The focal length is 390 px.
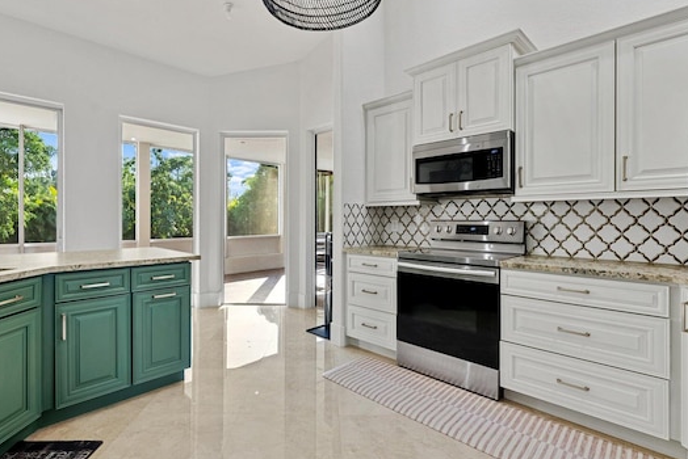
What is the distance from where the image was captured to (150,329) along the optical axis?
2.49 meters

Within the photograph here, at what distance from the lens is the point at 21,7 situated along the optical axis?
313 cm

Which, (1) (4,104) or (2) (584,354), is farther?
(1) (4,104)

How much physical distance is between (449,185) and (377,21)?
199 cm

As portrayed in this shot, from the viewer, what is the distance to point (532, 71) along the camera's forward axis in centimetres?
263

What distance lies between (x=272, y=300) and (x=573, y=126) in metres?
3.94

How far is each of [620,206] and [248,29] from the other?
3.50 metres

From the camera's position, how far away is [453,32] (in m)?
3.52

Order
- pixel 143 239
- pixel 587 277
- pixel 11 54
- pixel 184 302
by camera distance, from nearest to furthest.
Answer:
pixel 587 277, pixel 184 302, pixel 11 54, pixel 143 239

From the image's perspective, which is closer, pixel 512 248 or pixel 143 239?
pixel 512 248

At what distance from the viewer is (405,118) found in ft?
11.2

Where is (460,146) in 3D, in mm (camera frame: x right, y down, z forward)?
(849, -619, 2927)

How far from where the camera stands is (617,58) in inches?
91.0

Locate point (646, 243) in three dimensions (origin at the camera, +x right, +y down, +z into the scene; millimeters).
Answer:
(1834, 80, 2511)

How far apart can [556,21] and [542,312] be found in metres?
2.15

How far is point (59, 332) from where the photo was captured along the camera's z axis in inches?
82.7

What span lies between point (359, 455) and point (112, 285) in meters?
1.72

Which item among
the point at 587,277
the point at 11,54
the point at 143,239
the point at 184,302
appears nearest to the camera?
the point at 587,277

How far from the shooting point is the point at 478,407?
98.7 inches

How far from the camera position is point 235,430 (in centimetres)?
216

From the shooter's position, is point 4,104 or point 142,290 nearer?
point 142,290

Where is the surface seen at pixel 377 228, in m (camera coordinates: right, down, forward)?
(0.32, -0.01, 3.92)

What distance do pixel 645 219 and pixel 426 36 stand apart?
2363 millimetres
